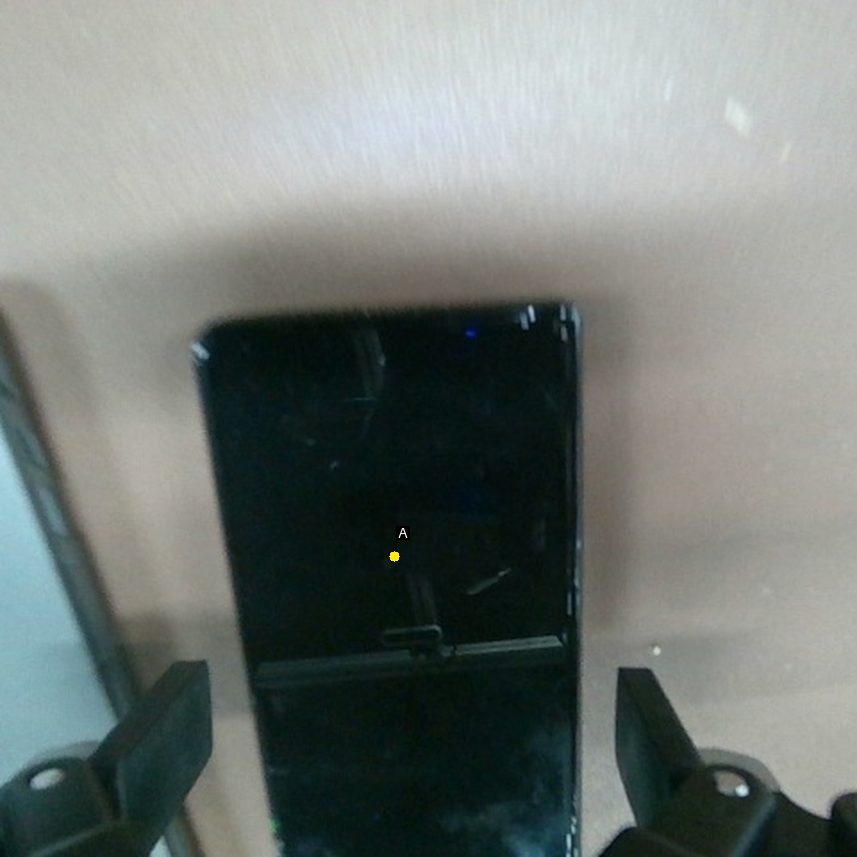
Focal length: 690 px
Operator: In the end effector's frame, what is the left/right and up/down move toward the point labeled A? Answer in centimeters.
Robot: 0.4 cm left; 3.9 cm up
